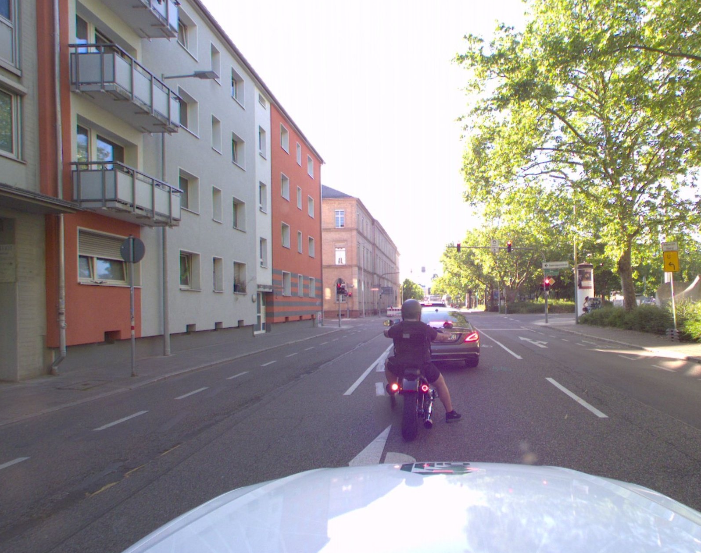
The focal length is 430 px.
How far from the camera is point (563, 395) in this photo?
6291mm

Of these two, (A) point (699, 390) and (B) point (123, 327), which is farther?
(B) point (123, 327)

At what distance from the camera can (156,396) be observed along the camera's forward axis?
27.7ft

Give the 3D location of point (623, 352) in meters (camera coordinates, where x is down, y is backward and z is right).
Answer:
(2.23, -11.27, 8.09)

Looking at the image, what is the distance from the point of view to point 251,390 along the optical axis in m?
8.42

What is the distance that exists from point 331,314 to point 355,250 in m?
7.72

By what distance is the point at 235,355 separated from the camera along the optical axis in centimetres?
1440

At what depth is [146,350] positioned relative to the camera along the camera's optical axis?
46.0ft

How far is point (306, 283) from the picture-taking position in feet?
95.5

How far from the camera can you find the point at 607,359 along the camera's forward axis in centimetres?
998

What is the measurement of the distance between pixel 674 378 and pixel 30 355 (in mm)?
13463

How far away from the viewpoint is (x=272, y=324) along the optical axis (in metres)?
23.5

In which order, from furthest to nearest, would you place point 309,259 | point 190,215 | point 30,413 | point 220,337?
point 309,259, point 220,337, point 190,215, point 30,413

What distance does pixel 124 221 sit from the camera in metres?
13.1

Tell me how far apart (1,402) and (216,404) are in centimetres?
386

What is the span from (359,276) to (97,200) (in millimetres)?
40069

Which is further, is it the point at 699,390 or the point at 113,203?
the point at 113,203

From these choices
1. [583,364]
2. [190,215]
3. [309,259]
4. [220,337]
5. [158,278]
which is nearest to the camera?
[583,364]

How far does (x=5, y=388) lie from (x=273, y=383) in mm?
5077

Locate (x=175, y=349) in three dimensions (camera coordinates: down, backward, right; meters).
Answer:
(2.45, -15.42, -5.63)

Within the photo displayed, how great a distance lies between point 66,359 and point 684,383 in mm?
13442

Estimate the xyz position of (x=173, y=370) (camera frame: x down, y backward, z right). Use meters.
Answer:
(2.35, -11.47, -4.24)

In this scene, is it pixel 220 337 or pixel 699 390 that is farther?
pixel 220 337
